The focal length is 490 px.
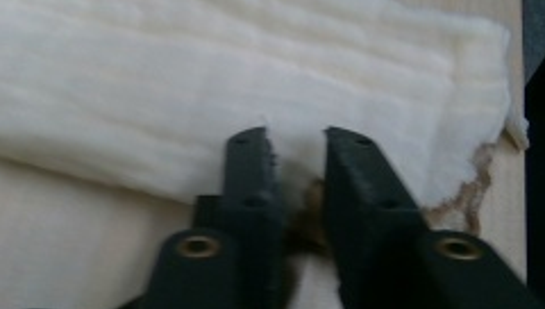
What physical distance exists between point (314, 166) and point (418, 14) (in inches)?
2.36

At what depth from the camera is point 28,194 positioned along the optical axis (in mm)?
117

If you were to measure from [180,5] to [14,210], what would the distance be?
6.5 centimetres

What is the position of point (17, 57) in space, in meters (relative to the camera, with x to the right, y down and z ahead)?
(-0.057, -0.021, 0.106)

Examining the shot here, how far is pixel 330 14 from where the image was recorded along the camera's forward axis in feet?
0.436

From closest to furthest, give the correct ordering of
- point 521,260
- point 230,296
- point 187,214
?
point 230,296, point 187,214, point 521,260

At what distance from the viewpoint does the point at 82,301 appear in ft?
0.361

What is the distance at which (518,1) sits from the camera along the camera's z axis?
17.6 centimetres

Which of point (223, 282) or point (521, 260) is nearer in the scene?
point (223, 282)

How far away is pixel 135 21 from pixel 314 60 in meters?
0.047

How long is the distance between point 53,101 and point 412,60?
9.1 centimetres

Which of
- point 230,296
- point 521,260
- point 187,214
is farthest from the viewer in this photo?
point 521,260

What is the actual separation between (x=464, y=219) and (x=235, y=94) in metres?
0.061

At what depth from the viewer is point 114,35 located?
0.118 meters

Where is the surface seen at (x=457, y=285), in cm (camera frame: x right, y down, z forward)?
(2.3, 1.6, 6.2)

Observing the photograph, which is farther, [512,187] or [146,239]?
[512,187]

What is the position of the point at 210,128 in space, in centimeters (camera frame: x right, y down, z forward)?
(-1.4, -0.6, 11.0)

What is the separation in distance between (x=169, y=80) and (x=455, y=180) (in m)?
0.072

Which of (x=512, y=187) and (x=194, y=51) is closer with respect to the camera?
(x=194, y=51)

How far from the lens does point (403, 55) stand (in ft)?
0.441

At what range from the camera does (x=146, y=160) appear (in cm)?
10.5

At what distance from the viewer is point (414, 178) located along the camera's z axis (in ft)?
0.382

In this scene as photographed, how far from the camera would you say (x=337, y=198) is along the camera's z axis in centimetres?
9.1
